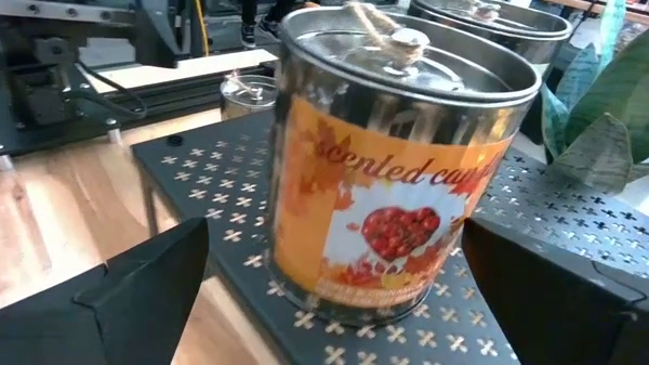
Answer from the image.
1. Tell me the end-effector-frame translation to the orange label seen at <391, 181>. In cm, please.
right by 1.0, up by 2.2 and back by 1.4
